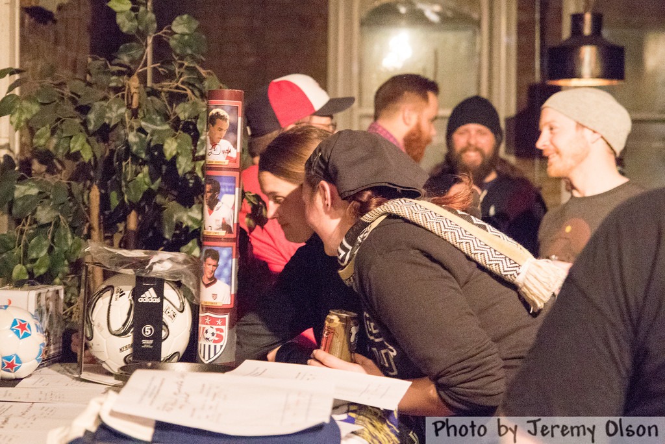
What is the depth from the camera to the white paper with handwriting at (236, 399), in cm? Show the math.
Edges: (118, 393), (331, 411)
True span parallel to the image plane ~ 32.6 cm
Span in pixels = sqrt((331 - 118)**2 + (411 - 393)**2) = 214 px
Focal length ~ 1710 px
Distance from the camera = focal length * true span / span in pixels = 1710 * 32.6 / 214 = 260.5 cm
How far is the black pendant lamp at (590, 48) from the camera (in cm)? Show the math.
Edges: (547, 49), (624, 49)
True span parallel to the image plane ~ 24.1 cm
Span in pixels = 624 - 547 = 77 px
Distance from the camera = focal length * true span / span in pixels = 1710 * 24.1 / 77 = 535.2 cm
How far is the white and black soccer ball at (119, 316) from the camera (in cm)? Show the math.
Edges: (85, 323), (192, 323)
True span parallel to the image plane ~ 19.6 cm
Span in pixels = 192 - 85 = 107 px
Distance from the camera = focal length * true span / span in pixels = 1710 * 19.6 / 107 = 313.2 cm
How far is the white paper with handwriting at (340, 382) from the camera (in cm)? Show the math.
Edges: (234, 368), (403, 396)
True span parallel to the image plane ~ 28.4 cm
Span in pixels = sqrt((403 - 234)**2 + (396 - 368)**2) = 171 px
Distance from the camera = focal length * true span / span in pixels = 1710 * 28.4 / 171 = 284.0 cm
